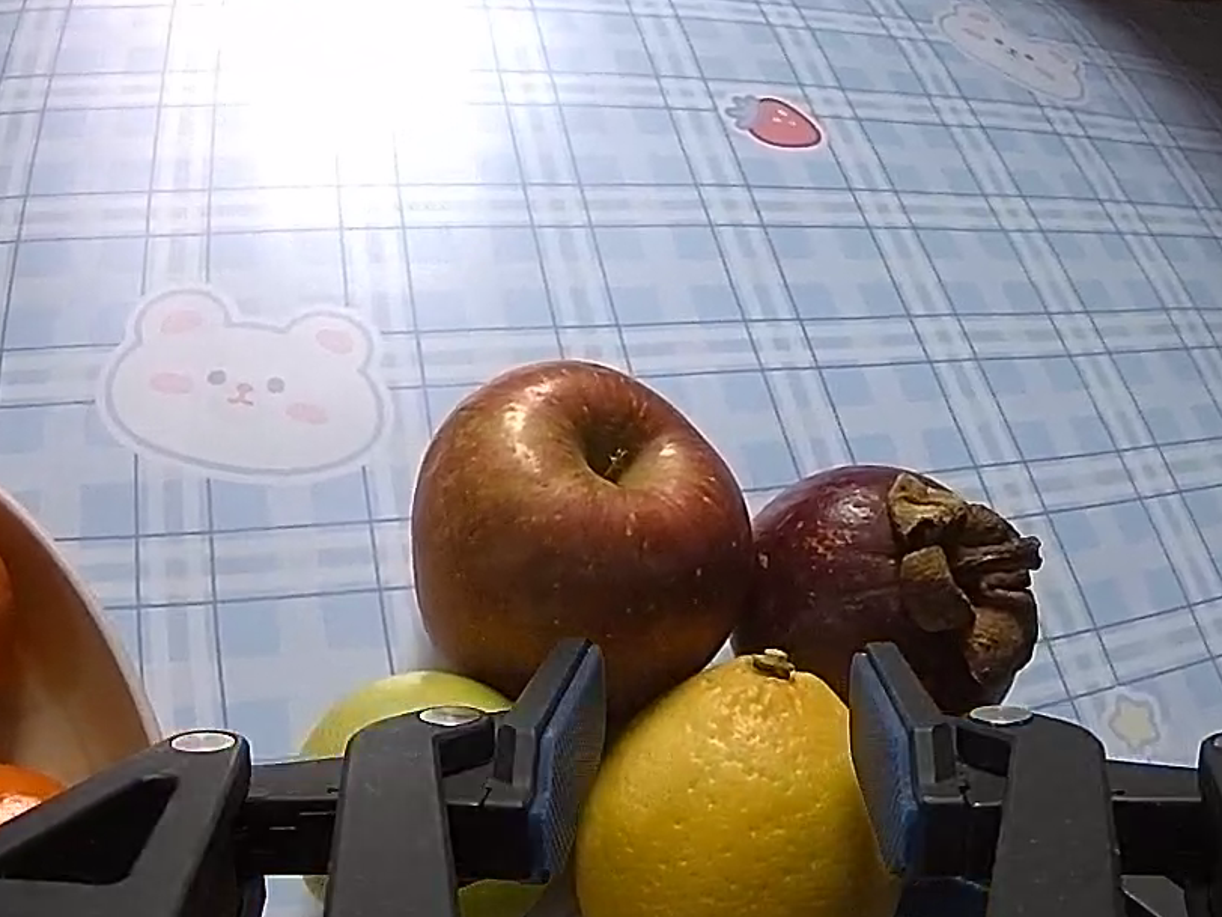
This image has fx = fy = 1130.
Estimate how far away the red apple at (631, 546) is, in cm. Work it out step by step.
Actual size: about 6.0 cm
Endpoints: (414, 496), (750, 574)
Apparent size = sqrt((750 - 414)^2 + (574 - 496)^2) = 345 px
Depth = focal length * actual size / apparent size = 1130 * 6.0 / 345 = 19.7 cm
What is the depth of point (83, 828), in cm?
7.5
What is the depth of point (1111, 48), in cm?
46.0
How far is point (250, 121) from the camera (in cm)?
28.5
